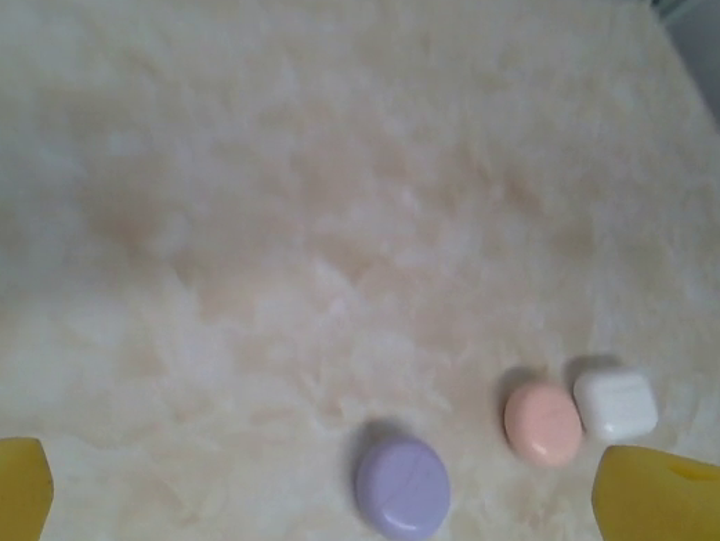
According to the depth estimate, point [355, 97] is 37.2 cm from the camera.
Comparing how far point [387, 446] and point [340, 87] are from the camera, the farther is point [340, 87].
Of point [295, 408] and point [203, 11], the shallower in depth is point [295, 408].
